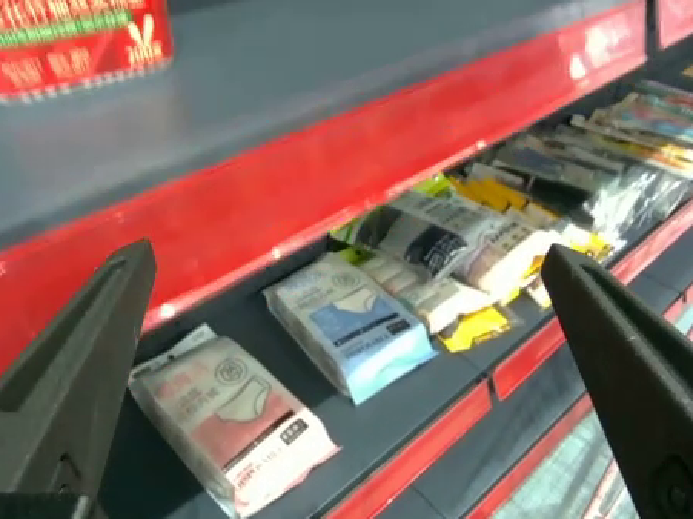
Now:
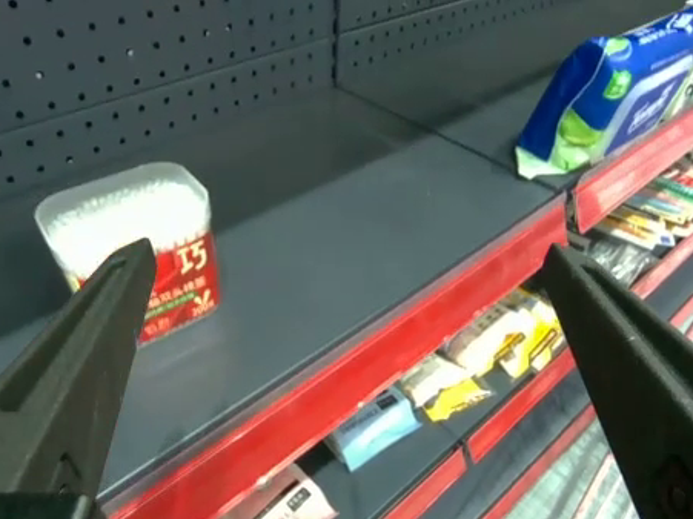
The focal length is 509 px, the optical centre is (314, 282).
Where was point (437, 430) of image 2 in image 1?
[456, 362]
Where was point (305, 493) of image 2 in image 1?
[301, 425]
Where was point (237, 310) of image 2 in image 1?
[198, 70]
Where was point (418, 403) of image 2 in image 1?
[434, 328]
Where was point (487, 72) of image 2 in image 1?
out of view
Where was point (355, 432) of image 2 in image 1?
[362, 357]
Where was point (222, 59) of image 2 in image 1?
out of view
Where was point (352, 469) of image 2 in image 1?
[358, 402]
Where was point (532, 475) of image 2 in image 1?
[553, 438]
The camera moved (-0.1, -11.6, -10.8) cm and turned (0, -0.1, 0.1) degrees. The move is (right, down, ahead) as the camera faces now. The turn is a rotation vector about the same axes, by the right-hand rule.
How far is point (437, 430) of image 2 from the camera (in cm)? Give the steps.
Same point in image 1: (456, 362)
Lens distortion: small
Corrected for the turn = (456, 362) rotated by (0, 0.1, -0.1) degrees = (457, 362)
Shift in y = 362 - 430 = -68 px
Pixels from centre = 362 - 282 = 80 px
Depth = (focal length * move down - pixels from centre * move ahead) / shift = (509 * (-11.6) - 80 * (-10.8)) / (-68) = (-5904.4 - (-864)) / (-68) = -5040.4 / (-68) = 74.1 cm
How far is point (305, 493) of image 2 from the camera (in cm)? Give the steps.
Same point in image 1: (301, 425)
Lens distortion: small
Corrected for the turn = (301, 425) rotated by (0, 0.1, -0.1) degrees = (302, 425)
Shift in y = 425 - 493 = -68 px
Pixels from centre = 425 - 282 = 143 px
Depth = (focal length * move down - pixels from centre * move ahead) / shift = (509 * (-11.6) - 143 * (-10.8)) / (-68) = (-5904.4 - (-1544.4)) / (-68) = -4360 / (-68) = 64.1 cm
